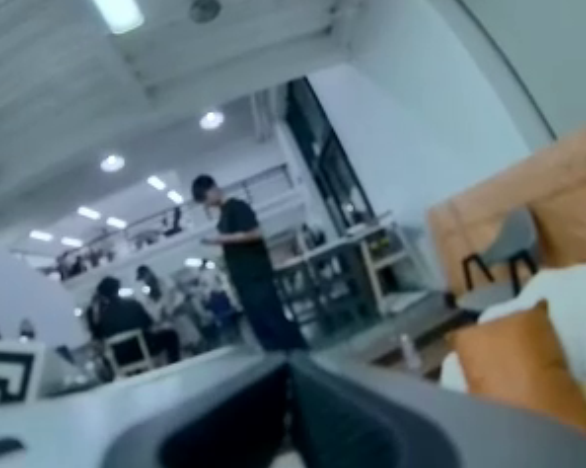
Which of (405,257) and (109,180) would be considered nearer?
(405,257)

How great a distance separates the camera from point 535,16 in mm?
1011

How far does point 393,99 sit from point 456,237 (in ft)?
4.065

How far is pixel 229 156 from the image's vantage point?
506.3 centimetres

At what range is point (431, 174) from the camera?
7.296 ft

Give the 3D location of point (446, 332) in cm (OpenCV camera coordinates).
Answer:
(109.4, 71.6, 196.0)

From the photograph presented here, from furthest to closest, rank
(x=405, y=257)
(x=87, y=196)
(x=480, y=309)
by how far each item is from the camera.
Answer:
(x=87, y=196)
(x=405, y=257)
(x=480, y=309)

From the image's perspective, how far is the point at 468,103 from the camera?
1.534m

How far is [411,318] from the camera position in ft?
7.423

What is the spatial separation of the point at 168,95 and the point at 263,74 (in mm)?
879

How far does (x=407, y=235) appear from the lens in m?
3.017

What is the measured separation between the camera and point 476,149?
64.48 inches

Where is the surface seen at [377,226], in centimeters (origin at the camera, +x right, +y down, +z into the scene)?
(75.1, -6.5, 257.3)

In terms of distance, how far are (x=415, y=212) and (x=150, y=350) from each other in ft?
9.068

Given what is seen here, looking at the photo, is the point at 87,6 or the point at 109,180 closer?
the point at 87,6

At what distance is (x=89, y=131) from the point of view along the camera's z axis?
2.228 metres

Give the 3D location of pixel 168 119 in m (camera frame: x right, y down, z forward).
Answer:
(-1.131, -1.029, 2.442)

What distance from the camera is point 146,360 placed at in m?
2.369

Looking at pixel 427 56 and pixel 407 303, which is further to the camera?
pixel 407 303

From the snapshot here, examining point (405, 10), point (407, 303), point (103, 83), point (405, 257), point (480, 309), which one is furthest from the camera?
point (405, 257)

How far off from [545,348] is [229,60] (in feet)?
9.476

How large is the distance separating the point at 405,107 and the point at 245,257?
169.8 centimetres

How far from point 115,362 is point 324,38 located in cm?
362.2
